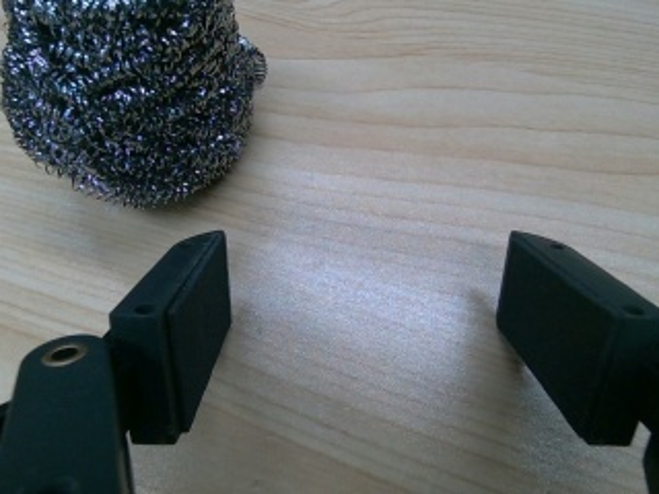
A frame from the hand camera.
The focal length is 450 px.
Prompt: What's the distance to the spot at pixel [233, 270] from the camera position in inches? Reply in plain English.
Response: The scene depth at the spot at pixel [233, 270] is 4.5 inches.

Prompt: Between the spot at pixel [522, 42] and the spot at pixel [606, 97], how far is it in inches? Reply in plain English.
Response: The vector from the spot at pixel [606, 97] to the spot at pixel [522, 42] has a length of 1.4 inches.

Prompt: So how far away from us is the spot at pixel [301, 95] in this picture in inches? Reply in plain English.
Response: Along the camera's viewing axis, the spot at pixel [301, 95] is 5.6 inches out.

Prompt: Quick one: depth of the spot at pixel [522, 42] in inches? Reply in plain English.
Response: From the viewpoint of this photo, the spot at pixel [522, 42] is 6.2 inches away.

Prompt: How far into the scene is the spot at pixel [40, 229], counting from the camera in inches? Reply in plain English.
Response: The image puts the spot at pixel [40, 229] at a depth of 4.7 inches.

Prompt: Measure the straight-line distance from the spot at pixel [40, 229] to the spot at pixel [157, 320]. (Unit: inches) Reply in plain English.
Response: The segment joining the spot at pixel [40, 229] and the spot at pixel [157, 320] has a length of 3.1 inches.

Prompt: How far is the spot at pixel [511, 110] from where the picture was taken in inches? Reply in plain English.
Response: The scene depth at the spot at pixel [511, 110] is 5.5 inches.

